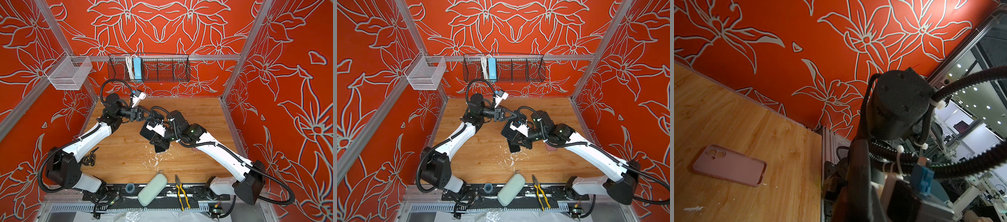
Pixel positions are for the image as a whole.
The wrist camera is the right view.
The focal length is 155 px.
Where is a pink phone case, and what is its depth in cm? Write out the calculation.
Position in the image: (728, 165)
Edge pixels: (724, 179), (731, 150)
Size in the image = sqrt((731 - 724)**2 + (179 - 150)**2) = 30 px
Physical size ~ 7.6 cm
Distance from the camera = focal length * physical size / size in the image = 155 * 7.6 / 30 = 39.3 cm
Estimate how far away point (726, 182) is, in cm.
37.3
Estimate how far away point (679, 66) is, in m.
0.50
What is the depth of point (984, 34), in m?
0.70
